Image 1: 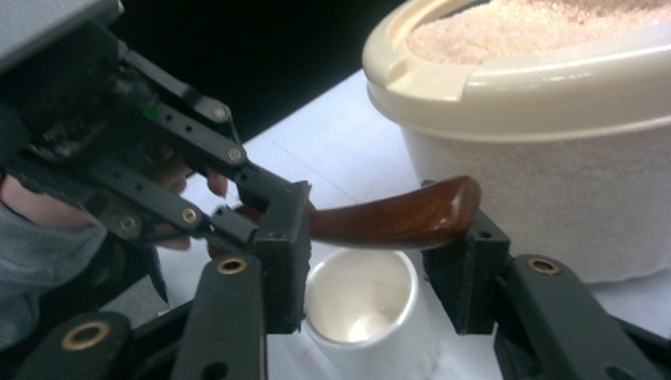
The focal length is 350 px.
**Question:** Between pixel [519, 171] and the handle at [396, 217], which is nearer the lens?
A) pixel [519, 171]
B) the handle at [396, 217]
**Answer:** B

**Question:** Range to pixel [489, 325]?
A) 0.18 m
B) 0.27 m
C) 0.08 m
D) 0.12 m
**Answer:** C

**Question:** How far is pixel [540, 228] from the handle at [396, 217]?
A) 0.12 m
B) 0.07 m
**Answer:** A

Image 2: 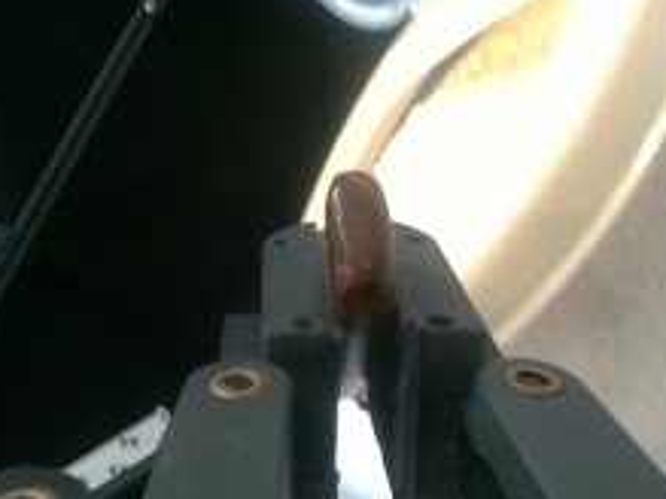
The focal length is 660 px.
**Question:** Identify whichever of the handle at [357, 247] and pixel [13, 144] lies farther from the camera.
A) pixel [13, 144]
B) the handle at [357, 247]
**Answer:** A

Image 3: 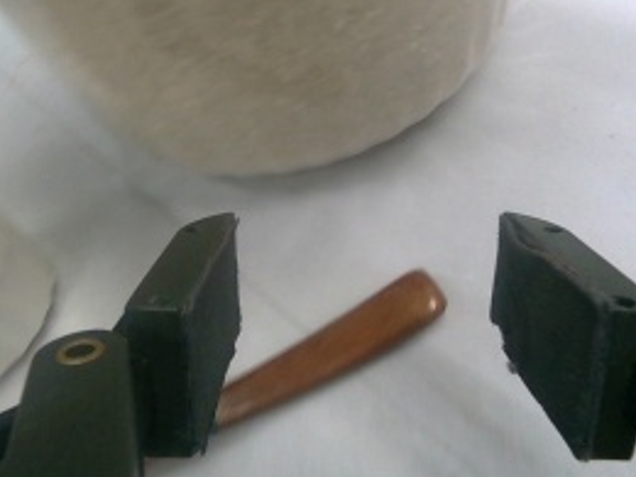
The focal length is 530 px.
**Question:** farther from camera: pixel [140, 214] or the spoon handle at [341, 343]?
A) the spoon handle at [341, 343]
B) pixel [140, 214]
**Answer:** B

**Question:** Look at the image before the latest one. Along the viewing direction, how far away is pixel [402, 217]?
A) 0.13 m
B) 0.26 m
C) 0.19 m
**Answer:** B

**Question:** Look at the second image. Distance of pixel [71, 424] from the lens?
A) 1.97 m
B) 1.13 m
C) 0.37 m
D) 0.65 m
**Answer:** B

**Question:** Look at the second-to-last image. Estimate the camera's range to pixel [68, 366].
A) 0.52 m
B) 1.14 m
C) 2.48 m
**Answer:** B

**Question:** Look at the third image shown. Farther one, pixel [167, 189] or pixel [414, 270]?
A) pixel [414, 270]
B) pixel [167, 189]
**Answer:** B

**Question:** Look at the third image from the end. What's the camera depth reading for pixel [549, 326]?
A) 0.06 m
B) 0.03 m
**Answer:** A

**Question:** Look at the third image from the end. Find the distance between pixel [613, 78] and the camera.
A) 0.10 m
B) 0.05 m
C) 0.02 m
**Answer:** A

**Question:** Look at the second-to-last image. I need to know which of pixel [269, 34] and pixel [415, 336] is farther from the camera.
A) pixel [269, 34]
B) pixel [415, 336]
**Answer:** A

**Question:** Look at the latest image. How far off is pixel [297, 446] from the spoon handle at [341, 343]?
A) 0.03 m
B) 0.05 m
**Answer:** A

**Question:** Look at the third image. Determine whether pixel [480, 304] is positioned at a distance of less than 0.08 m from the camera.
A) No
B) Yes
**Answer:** A

